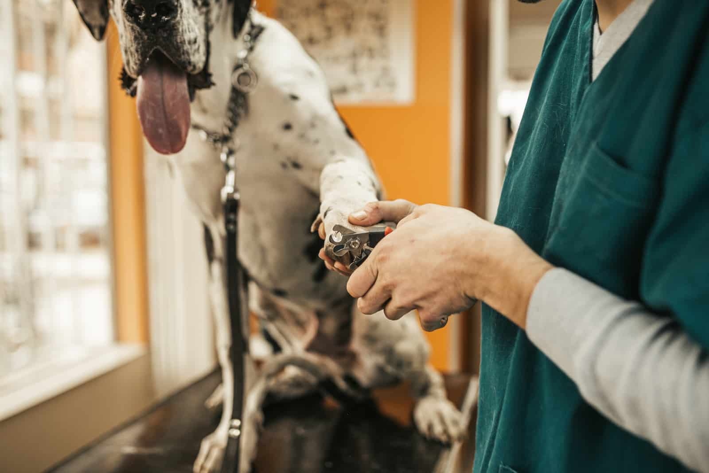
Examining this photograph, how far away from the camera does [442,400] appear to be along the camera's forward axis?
1328 mm

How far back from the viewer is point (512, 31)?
218cm

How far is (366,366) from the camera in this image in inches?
50.5

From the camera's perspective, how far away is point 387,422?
1.30 metres

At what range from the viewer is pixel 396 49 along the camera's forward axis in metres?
2.19

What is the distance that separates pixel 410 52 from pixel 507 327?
6.01ft

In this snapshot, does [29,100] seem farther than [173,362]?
No

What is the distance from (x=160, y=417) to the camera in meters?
1.35

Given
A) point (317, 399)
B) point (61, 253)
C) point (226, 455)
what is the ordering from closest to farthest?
1. point (226, 455)
2. point (317, 399)
3. point (61, 253)

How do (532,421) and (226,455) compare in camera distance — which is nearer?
(532,421)

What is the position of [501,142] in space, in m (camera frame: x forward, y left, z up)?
(2.32, -0.62, 0.39)

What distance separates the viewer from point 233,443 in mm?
1027

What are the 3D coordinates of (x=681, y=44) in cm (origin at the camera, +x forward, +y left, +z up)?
(39, -23, 13)

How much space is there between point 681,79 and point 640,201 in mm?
89

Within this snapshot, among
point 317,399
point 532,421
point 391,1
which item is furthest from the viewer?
point 391,1

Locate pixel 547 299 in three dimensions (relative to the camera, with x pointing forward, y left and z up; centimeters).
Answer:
(42, -15, -5)

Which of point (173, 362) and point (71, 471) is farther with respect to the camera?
point (173, 362)

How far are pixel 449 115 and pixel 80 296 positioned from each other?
5.14 ft

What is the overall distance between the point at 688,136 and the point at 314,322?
1.00 m

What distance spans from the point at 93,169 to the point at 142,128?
1358 mm

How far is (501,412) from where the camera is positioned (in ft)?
1.79

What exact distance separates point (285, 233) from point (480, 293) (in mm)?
626

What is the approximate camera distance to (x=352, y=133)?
1.04m
